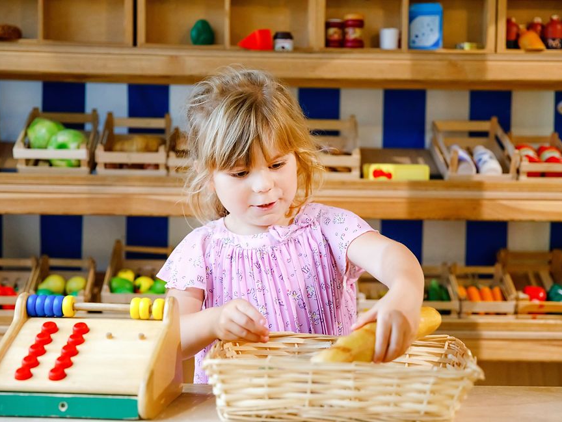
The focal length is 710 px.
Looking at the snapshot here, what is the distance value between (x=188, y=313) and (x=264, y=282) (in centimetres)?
15

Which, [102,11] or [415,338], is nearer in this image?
[415,338]

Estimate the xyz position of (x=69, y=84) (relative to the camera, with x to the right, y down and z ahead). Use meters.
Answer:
(-0.80, -0.48, 2.69)

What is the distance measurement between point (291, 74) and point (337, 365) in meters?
1.64

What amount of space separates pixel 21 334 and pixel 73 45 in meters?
1.52

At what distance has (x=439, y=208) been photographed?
7.48ft

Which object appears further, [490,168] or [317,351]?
[490,168]

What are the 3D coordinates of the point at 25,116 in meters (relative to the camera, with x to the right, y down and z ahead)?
(-0.96, -0.36, 2.69)

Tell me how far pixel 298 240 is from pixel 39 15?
4.78 feet

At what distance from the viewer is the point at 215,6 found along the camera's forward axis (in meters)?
2.54

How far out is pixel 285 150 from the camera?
1.19 m

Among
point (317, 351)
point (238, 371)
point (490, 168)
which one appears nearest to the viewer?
point (238, 371)

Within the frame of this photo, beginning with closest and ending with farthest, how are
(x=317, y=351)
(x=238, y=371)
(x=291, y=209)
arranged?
(x=238, y=371)
(x=317, y=351)
(x=291, y=209)

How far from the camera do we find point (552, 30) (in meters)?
2.43

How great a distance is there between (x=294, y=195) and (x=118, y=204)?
115cm

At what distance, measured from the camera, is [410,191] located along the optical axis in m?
2.28

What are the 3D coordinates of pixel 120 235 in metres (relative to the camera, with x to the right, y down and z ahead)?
(-0.62, 0.09, 2.74)

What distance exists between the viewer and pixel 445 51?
7.65 feet

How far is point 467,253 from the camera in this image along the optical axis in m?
2.78

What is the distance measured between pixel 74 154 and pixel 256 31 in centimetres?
71

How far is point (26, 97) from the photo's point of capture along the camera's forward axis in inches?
106

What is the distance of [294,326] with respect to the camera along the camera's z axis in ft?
4.36

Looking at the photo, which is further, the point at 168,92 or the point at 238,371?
the point at 168,92
